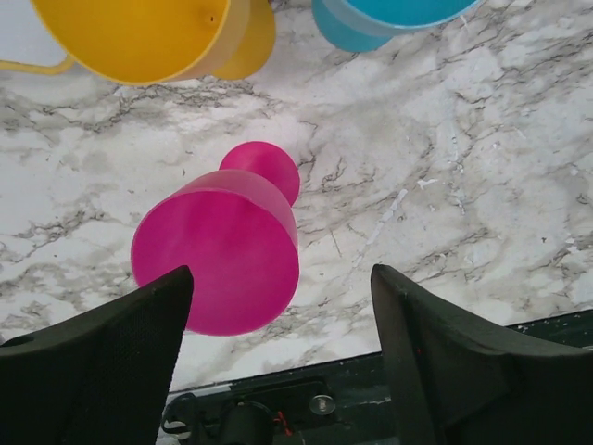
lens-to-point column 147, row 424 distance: 10 cm
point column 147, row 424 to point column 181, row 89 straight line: 27 cm
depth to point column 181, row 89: 31 cm
